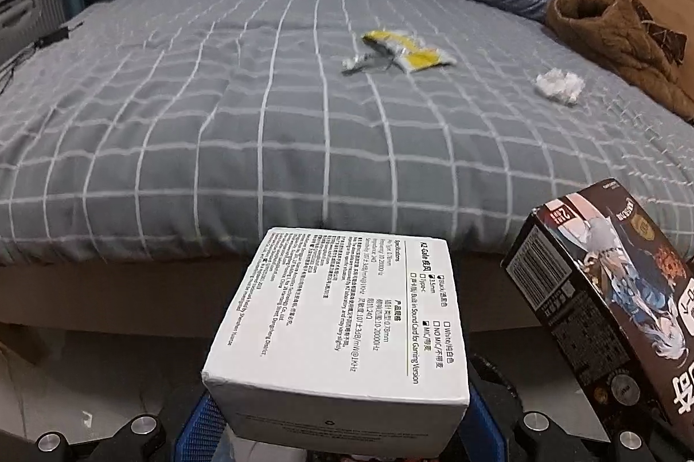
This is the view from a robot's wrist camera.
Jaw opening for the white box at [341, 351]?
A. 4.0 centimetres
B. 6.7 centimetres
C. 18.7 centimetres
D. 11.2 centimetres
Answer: B. 6.7 centimetres
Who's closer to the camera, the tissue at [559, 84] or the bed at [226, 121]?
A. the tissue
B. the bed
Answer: B. the bed
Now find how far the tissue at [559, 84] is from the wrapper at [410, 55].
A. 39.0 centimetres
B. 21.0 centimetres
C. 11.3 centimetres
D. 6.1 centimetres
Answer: B. 21.0 centimetres
